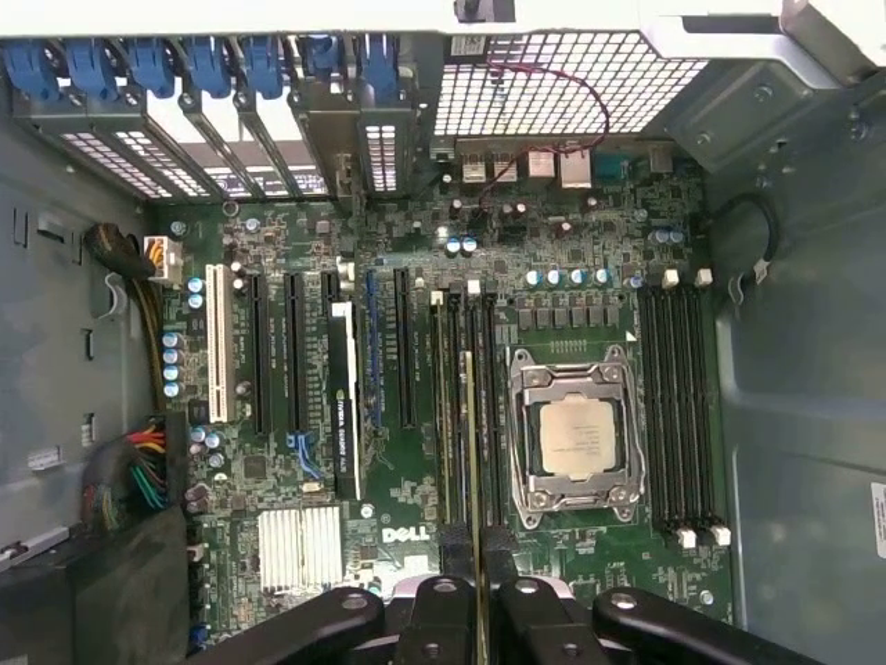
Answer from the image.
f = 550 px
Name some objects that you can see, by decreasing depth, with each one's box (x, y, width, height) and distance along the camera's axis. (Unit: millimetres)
green computer motherboard: [159, 166, 573, 475], 314 mm
silver heatsink: [257, 506, 86, 87], 295 mm

